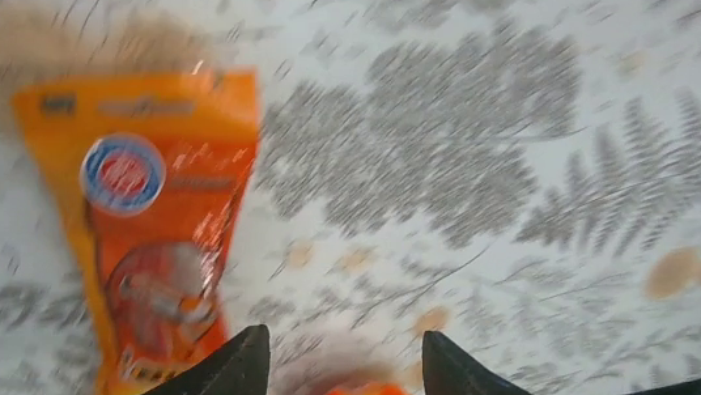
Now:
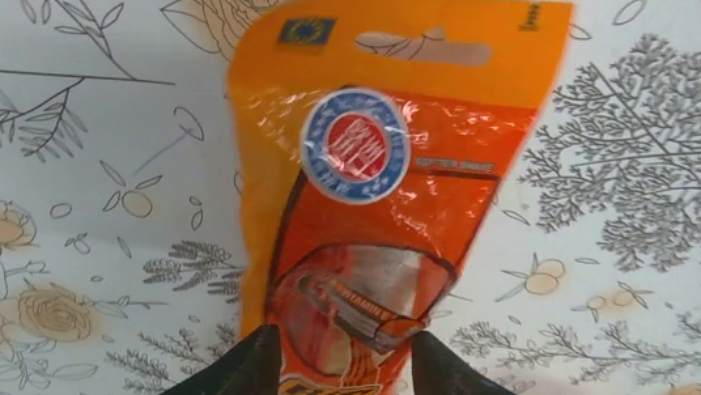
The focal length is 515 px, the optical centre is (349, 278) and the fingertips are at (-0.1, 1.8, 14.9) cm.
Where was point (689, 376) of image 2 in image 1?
[427, 303]
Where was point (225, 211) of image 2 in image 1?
[36, 251]
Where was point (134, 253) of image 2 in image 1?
out of view
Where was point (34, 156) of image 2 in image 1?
out of view
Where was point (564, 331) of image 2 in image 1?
[328, 291]
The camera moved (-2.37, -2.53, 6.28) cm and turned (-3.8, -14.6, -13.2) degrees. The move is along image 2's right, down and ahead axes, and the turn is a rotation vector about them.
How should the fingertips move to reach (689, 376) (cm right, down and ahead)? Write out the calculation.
Match in image 1: (427, 303)
Lens distortion: small
Without the rotation = (427, 303) rotated by (3.8, 14.6, 13.2) degrees = (564, 304)
Parallax in x = 564 - 689 = -125 px
Pixels from centre = 564 - 349 = 215 px
Depth = (focal length × move right - pixels from centre × move ahead) / parallax = (515 × (-2.37) - 215 × 6.28) / (-125) = (-1220.55 - 1350.2) / (-125) = -2570.75 / (-125) = 20.6 cm
Right of the camera ≈ 13.8 cm
Down from the camera ≈ 4.0 cm
From the fingertips = (right, down, depth) - fingertips = (13.8, 4.0, 20.6) - (-0.1, 1.8, 14.9) = (13.9, 2.2, 5.7) cm
Between the fingers? no
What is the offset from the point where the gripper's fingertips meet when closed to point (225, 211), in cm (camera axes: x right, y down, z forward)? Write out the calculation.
Match in image 1: (36, 251)
Lens distortion: small
Without the rotation = (36, 251) rotated by (3.8, 14.6, 13.2) degrees = (208, 171)
Parallax in y = 171 - 211 = -40 px
Pixels from centre = 171 - 278 = -107 px
Depth = (focal length × move down - pixels from centre × move ahead) / parallax = (515 × (-2.53) - (-107) × 6.28) / (-40) = (-1302.95 - (-671.96)) / (-40) = -630.99 / (-40) = 15.8 cm
Right of the camera = (x - centre x) × depth / focal length = (225 - 349) × 15.8 / 515 = -3.8 cm
Down from the camera = (y - centre y) × depth / focal length = (211 - 278) × 15.8 / 515 = -2.1 cm
From the fingertips = (right, down, depth) - fingertips = (-3.8, -2.1, 15.8) - (-0.1, 1.8, 14.9) = (-3.7, -3.9, 0.9) cm
Between the fingers? no
